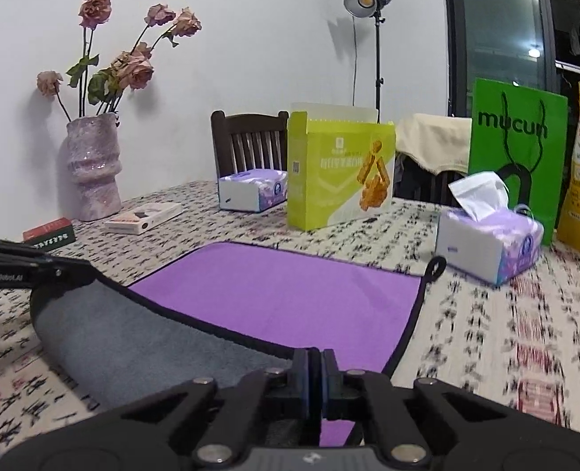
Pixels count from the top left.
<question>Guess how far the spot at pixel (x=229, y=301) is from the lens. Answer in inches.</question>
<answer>12.0 inches</answer>
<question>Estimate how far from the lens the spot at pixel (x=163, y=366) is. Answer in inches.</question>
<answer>6.4 inches</answer>
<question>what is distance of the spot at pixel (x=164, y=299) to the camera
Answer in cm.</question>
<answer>31.4 centimeters</answer>
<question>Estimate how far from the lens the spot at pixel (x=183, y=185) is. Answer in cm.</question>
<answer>102.2 centimeters</answer>
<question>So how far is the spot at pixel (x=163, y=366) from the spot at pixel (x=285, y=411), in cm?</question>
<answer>10.6 centimeters</answer>
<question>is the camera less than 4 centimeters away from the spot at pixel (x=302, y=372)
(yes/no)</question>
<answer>no</answer>
